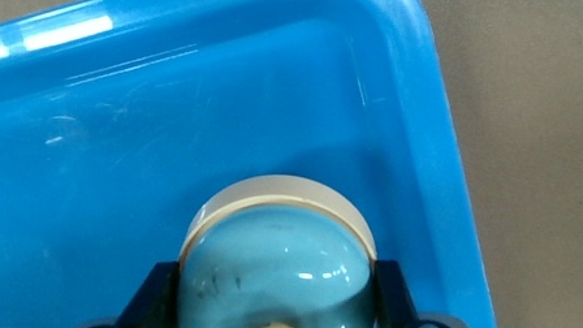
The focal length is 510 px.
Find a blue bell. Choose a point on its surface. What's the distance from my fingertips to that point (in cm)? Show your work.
Where the fingertips would meet: at (275, 283), depth ~ 16.4 cm
Blue bell: at (275, 288), depth ~ 12.8 cm
Ahead = object depth - fingertip depth = 12.8 - 16.4 = -3.6 cm
Right of the fingertips ~ 0.2 cm
Down from the fingertips ~ -1.2 cm
Straight-line distance = sqrt(ahead**2 + right**2 + down**2) = sqrt((-3.6)**2 + 0.2**2 + (-1.2)**2) = 3.8 cm
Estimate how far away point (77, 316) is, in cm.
20.7
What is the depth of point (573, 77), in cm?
18.4
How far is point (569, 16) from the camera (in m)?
0.181
